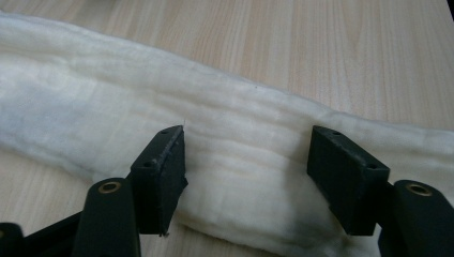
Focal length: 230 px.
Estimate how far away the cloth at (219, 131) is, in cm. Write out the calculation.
Actual span ≈ 6.9 cm
Opposite edges: (193, 228), (235, 77)
Span in pixels = √((235 − 193)² + (228 − 77)²) = 157 px
Distance = focal length × actual span / span in pixels = 230 × 6.9 / 157 = 10.1 cm
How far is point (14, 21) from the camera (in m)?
0.11
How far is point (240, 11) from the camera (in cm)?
15.2
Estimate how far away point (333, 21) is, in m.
0.15
